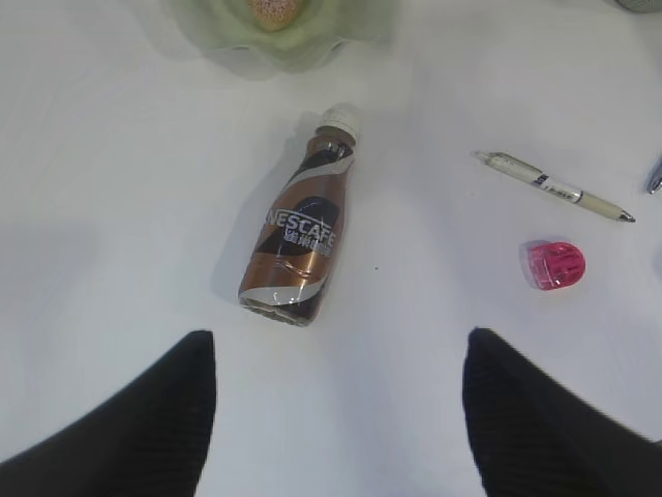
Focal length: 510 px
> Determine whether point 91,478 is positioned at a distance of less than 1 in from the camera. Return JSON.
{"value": false}
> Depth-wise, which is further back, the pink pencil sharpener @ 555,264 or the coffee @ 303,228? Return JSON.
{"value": "pink pencil sharpener"}
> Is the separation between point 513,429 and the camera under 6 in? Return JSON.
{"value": true}
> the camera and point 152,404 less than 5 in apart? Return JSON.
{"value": true}
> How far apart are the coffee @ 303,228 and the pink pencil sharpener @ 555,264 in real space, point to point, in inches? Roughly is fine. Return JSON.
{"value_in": 8}
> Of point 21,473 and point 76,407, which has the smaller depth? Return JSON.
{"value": "point 21,473"}
